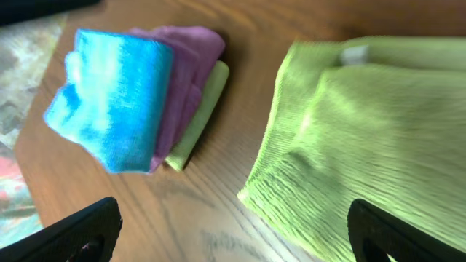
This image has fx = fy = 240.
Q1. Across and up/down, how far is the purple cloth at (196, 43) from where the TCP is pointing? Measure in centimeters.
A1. left 3.8; up 5.0

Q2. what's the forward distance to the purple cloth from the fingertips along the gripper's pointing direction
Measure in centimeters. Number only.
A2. 20.2

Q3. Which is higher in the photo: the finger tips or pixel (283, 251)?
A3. the finger tips

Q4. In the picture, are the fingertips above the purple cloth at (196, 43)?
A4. no

